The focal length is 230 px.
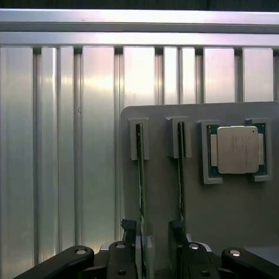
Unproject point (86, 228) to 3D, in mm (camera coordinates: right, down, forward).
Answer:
(-52, 87, 222)

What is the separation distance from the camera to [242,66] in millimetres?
230

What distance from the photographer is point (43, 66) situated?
0.226m

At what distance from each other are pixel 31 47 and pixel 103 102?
0.090 m

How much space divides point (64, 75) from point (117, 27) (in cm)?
7.1

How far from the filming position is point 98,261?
0.308 ft

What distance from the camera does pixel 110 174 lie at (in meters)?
0.224

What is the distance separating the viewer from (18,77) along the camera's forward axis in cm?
22.4

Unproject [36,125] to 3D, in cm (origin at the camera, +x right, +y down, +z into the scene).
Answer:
(-10.1, -1.3, 22.4)

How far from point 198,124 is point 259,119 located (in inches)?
2.17

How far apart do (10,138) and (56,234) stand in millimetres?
104

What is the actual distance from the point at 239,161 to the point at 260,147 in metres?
0.024

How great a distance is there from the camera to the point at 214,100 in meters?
0.226

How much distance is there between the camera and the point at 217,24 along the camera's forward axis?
0.230m

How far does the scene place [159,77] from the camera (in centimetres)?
23.0

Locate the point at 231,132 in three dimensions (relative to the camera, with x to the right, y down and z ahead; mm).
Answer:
(83, -7, 205)

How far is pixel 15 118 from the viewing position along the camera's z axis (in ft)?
0.731

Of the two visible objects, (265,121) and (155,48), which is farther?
(155,48)

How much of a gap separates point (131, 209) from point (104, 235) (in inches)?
1.51
